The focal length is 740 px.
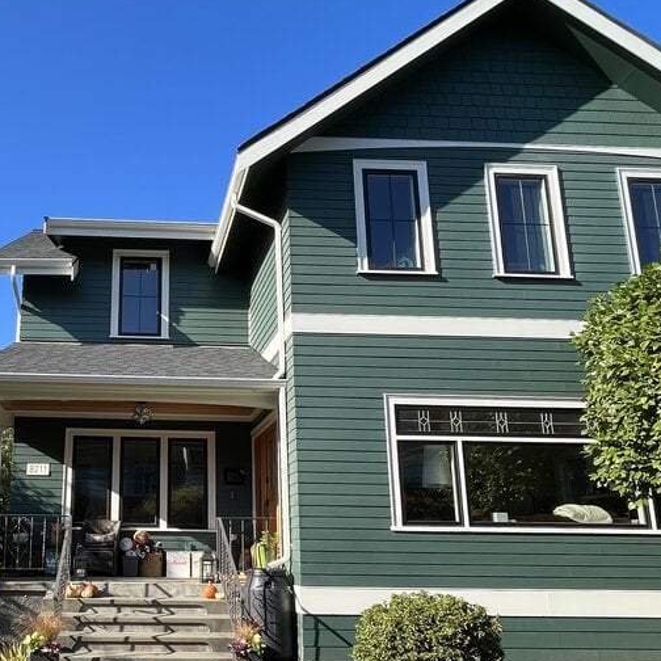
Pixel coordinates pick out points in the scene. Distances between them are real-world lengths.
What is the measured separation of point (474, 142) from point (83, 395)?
19.1 ft

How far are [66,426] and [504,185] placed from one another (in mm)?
6928

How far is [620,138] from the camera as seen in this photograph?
9815 millimetres

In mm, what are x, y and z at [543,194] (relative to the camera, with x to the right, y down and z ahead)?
(2668, -1693, 9522)

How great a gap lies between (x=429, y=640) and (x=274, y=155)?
5638 millimetres

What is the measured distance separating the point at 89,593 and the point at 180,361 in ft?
10.8

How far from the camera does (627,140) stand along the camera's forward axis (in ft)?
32.2

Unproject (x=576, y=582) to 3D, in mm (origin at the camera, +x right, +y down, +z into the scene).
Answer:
(2691, 2770, 8038)

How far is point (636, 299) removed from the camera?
7.49m

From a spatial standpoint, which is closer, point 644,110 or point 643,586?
point 643,586

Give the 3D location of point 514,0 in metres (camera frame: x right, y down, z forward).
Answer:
(2.32, -4.16, 9.74)

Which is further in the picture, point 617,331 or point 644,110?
point 644,110

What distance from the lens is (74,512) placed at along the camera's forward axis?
402 inches

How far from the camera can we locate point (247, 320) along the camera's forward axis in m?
11.7

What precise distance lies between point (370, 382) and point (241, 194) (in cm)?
298

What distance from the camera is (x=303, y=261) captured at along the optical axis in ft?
28.4

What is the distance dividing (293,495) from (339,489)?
1.70 feet

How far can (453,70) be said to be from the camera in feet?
31.9

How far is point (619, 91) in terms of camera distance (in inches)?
394

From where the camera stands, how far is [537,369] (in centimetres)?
868

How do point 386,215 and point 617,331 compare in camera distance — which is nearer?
point 617,331
